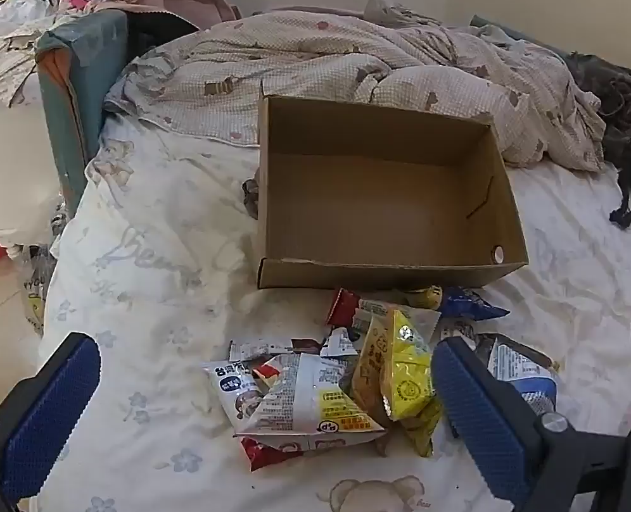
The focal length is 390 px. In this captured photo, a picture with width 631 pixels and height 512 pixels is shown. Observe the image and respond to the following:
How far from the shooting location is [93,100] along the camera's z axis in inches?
21.95

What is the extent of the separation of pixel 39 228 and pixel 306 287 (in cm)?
83.2

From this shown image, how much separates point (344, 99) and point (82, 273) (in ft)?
1.807

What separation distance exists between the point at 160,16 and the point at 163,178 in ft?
2.016

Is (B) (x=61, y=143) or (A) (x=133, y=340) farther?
(B) (x=61, y=143)

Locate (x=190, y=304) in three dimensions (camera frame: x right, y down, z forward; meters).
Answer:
(-0.123, 0.049, 0.372)

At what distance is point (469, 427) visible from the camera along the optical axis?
0.089 meters

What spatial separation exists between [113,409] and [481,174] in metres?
0.480

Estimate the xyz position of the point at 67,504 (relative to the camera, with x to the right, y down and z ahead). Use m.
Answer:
(-0.171, 0.189, 0.199)

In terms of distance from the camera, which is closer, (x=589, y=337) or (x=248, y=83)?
(x=589, y=337)

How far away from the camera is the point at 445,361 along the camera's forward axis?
0.107 meters

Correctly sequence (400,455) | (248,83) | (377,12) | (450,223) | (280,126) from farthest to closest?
(377,12)
(248,83)
(450,223)
(280,126)
(400,455)

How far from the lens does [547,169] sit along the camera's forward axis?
722 mm

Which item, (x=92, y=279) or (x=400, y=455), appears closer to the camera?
(x=400, y=455)

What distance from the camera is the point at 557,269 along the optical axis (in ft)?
1.556

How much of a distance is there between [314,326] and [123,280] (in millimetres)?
207

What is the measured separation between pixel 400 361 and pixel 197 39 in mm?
849

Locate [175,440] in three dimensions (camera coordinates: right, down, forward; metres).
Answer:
(-0.104, 0.147, 0.266)

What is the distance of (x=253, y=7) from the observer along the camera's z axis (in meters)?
1.488

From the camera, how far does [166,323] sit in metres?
0.349

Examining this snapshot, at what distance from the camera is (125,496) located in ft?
0.719

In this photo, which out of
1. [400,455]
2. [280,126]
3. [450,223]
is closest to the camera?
[400,455]

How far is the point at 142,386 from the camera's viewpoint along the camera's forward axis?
0.298 m
